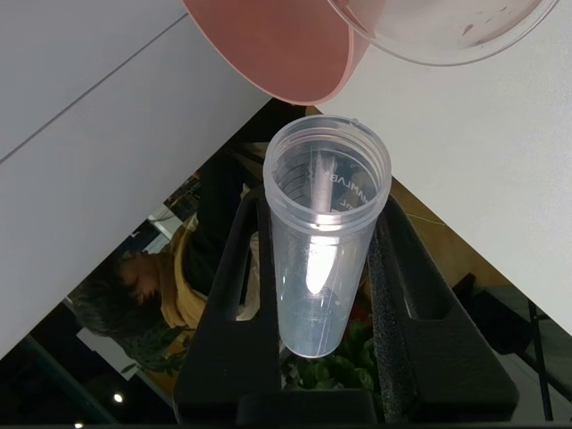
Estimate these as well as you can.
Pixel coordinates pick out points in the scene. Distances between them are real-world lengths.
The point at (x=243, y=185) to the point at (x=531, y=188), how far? 80.8 cm
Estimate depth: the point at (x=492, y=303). 214.0 cm
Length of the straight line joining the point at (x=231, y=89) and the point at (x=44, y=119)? 33.1 cm
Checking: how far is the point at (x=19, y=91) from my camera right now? 31.5 cm
